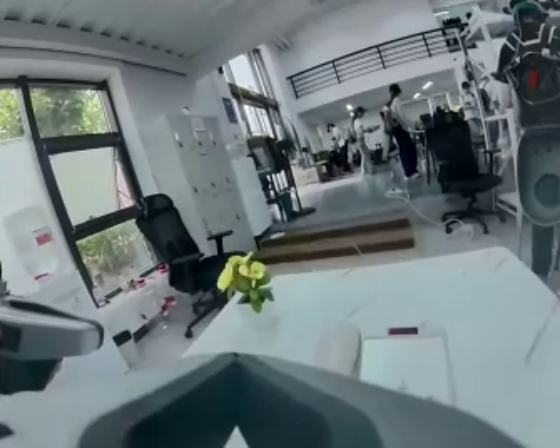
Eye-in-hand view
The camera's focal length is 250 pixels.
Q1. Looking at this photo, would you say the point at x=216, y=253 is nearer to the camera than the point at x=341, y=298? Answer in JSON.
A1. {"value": false}

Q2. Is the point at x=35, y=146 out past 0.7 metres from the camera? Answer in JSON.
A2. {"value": true}

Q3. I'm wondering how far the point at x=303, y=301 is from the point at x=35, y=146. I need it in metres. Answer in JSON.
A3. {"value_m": 2.42}

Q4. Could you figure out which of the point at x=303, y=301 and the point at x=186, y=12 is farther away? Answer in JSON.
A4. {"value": "point at x=186, y=12"}

